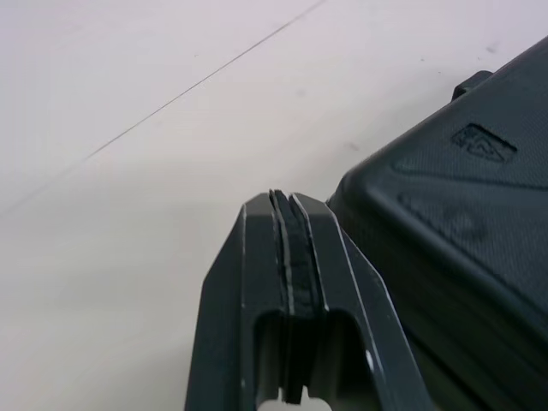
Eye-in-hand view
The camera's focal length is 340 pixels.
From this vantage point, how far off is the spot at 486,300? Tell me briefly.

7.7 centimeters, roughly.

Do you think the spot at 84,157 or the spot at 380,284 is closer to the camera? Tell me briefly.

That's the spot at 380,284.

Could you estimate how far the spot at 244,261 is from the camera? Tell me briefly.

6.1 centimeters, roughly.

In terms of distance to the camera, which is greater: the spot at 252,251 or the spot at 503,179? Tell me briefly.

The spot at 503,179 is deeper.

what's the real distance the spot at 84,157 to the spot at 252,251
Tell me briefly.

Around 15.9 centimeters, point to point.

